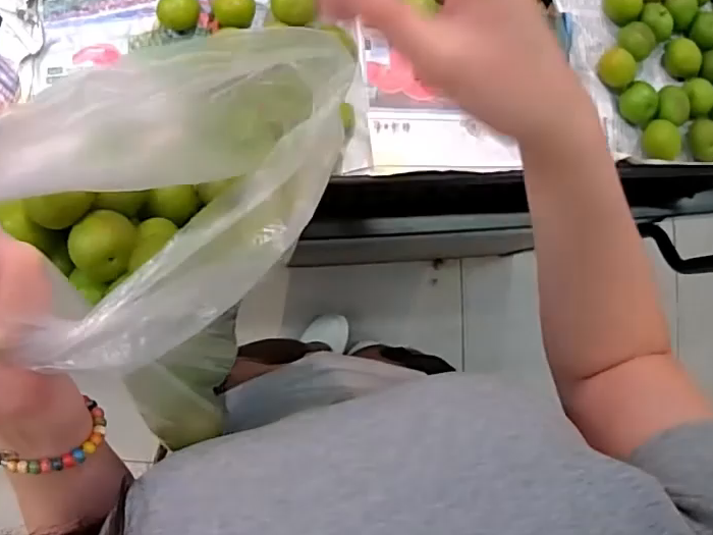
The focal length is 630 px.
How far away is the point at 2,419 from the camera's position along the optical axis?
21.4 cm

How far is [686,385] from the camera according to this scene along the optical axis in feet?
0.99

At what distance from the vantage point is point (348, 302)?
4.930 feet

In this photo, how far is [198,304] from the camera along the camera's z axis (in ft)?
0.77

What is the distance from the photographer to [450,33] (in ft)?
0.66

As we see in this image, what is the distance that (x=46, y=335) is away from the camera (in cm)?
18.5

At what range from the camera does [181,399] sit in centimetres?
34.6

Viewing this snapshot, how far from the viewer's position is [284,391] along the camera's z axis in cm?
46.4
